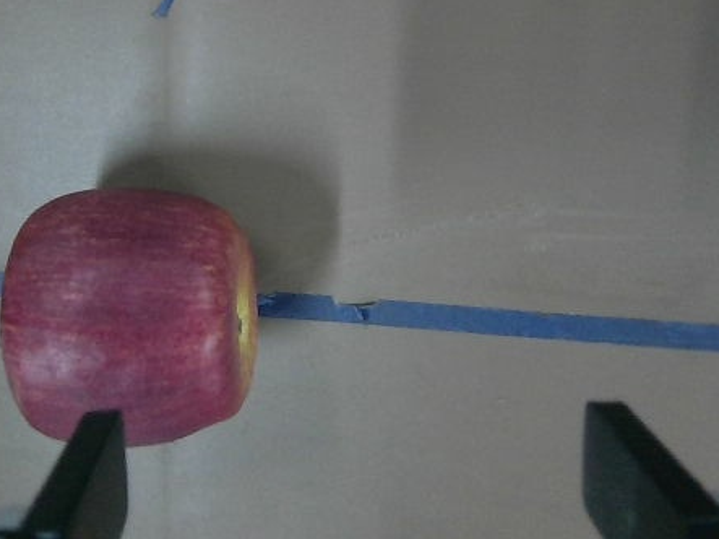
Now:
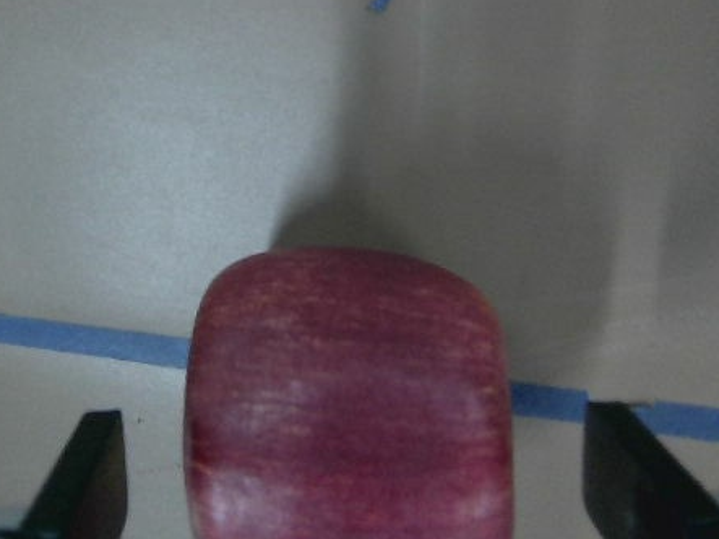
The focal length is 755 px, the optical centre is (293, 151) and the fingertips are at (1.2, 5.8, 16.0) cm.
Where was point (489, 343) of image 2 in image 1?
[216, 239]
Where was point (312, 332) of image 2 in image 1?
[91, 234]
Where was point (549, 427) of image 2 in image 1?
[305, 326]
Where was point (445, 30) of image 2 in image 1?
[210, 30]
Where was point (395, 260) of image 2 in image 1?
[169, 194]
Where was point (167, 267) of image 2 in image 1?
[15, 217]
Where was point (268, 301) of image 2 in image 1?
[64, 217]
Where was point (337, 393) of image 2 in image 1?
[104, 273]
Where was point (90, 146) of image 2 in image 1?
out of view
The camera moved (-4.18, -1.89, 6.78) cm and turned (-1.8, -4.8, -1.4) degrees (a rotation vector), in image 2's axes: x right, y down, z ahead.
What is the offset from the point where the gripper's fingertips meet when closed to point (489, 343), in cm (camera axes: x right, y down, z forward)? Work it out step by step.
Match in image 1: (216, 239)
Lens distortion: small
With the camera's turn undone = (216, 239) rotated by (1.8, 4.8, 1.4) degrees = (278, 214)
Parallax in x = 278 - 489 = -211 px
Pixels from centre = 278 - 293 = -15 px
Depth = (focal length * move right - pixels from centre * move ahead) / parallax = (755 * (-4.18) - (-15) * 6.78) / (-211) = (-3155.9 - (-101.7)) / (-211) = -3054.2 / (-211) = 14.5 cm
Right of the camera = (x - centre x) * depth / focal length = (489 - 293) * 14.5 / 755 = 3.8 cm
Down from the camera = (y - centre y) * depth / focal length = (343 - 151) * 14.5 / 755 = 3.7 cm
From the fingertips = (right, down, depth) - fingertips = (3.8, 3.7, 14.5) - (1.2, 5.8, 16.0) = (2.6, -2.1, -1.5) cm
Between the fingers? no
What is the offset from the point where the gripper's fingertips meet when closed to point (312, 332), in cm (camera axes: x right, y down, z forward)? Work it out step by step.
Match in image 1: (91, 234)
Lens distortion: small
With the camera's turn undone = (91, 234) rotated by (1.8, 4.8, 1.4) degrees = (156, 205)
Parallax in x = 156 - 312 = -156 px
Pixels from centre = 156 - 293 = -137 px
Depth = (focal length * move right - pixels from centre * move ahead) / parallax = (755 * (-4.18) - (-137) * 6.78) / (-156) = (-3155.9 - (-928.86)) / (-156) = -2227.04 / (-156) = 14.3 cm
Right of the camera = (x - centre x) * depth / focal length = (312 - 293) * 14.3 / 755 = 0.4 cm
Down from the camera = (y - centre y) * depth / focal length = (332 - 151) * 14.3 / 755 = 3.4 cm
From the fingertips = (right, down, depth) - fingertips = (0.4, 3.4, 14.3) - (1.2, 5.8, 16.0) = (-0.8, -2.4, -1.7) cm
Between the fingers? no
